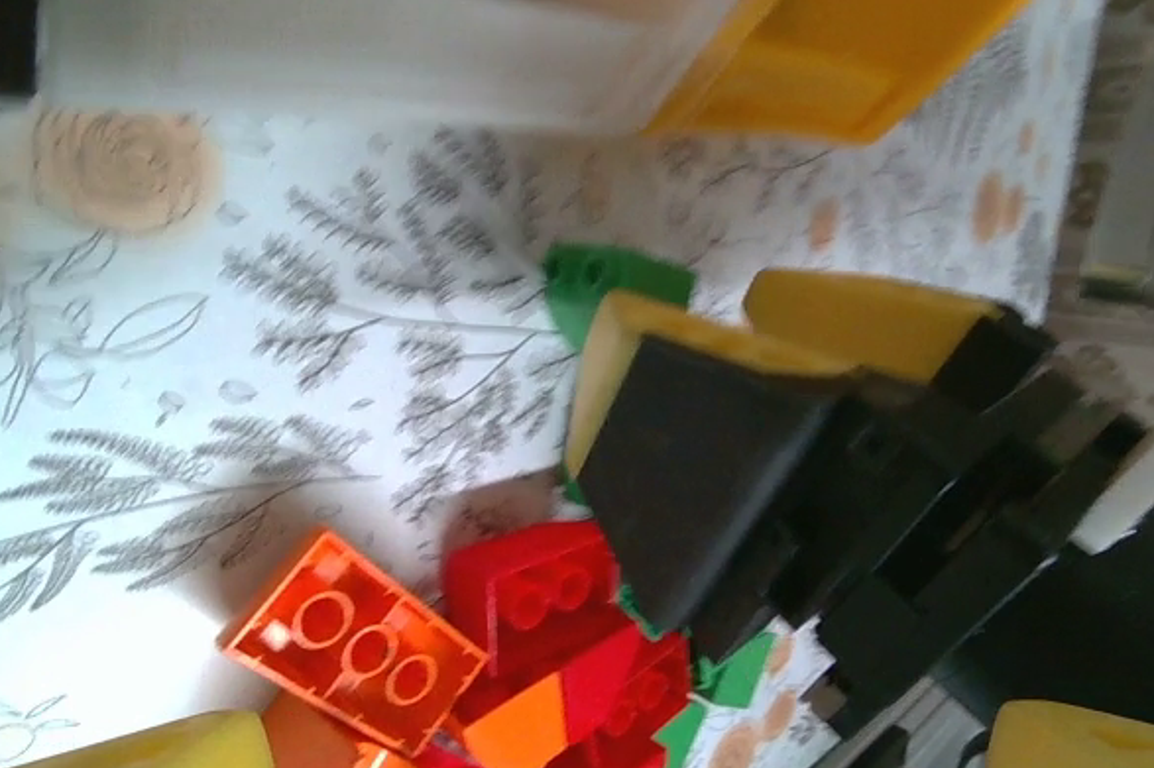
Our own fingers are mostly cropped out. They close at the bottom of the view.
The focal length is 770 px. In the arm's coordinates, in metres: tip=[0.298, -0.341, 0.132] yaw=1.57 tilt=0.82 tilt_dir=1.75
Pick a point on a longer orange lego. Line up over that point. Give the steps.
Longer orange lego: pixel (339, 635)
Where the gripper would land: (247, 505)
Offset right in the picture ~ 0.008 m
Offset up in the picture ~ -0.028 m
Picture right, in the arm's axes = (cos(yaw), sin(yaw)) = (cos(1.57), sin(1.57)) = (0.001, 1.000)
Picture up, in the arm's axes = (-sin(yaw), cos(yaw)) = (-1.000, 0.001)
Move = offset right * picture right + offset up * picture up = 0.008 * (0.001, 1.000) + (-0.028) * (-1.000, 0.001) = (0.028, 0.008) m
Target = tip + move = (0.298, -0.341) + (0.028, 0.008) = (0.326, -0.333) m
Length of the move = sqrt(0.028**2 + 0.008**2) = 0.029 m
Lined up before moving (within 0.02 m)? 0.029 >= 0.02, so no
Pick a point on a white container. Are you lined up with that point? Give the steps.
White container: pixel (539, 57)
Where the gripper would land: (247, 505)
Offset right in the picture ~ 0.057 m
Offset up in the picture ~ 0.091 m
Picture right, in the arm's axes = (cos(yaw), sin(yaw)) = (cos(1.57), sin(1.57)) = (0.001, 1.000)
Picture up, in the arm's axes = (-sin(yaw), cos(yaw)) = (-1.000, 0.001)
Move = offset right * picture right + offset up * picture up = 0.057 * (0.001, 1.000) + 0.091 * (-1.000, 0.001) = (-0.091, 0.057) m
Target = tip + move = (0.298, -0.341) + (-0.091, 0.057) = (0.207, -0.284) m
Length of the move = sqrt((-0.091)**2 + 0.057**2) = 0.107 m
Lined up (within 0.02 m)? 0.107 >= 0.02, so no
